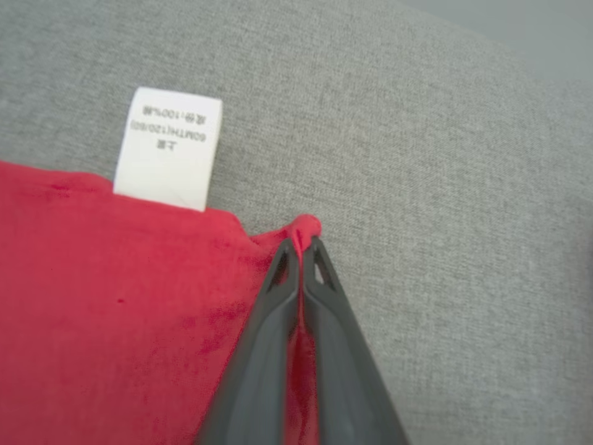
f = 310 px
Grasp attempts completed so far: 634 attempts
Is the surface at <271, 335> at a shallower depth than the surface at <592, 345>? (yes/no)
yes
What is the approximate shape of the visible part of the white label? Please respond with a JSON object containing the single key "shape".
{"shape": "rectangle"}
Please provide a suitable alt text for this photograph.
A gripper pinches the corner of a red item with a white label, above a grey surface.
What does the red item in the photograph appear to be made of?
The red item appears to be made of soft fabric.
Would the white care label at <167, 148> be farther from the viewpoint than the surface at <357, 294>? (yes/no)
no
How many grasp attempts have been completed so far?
So far, 634 grasp attempts have been completed.
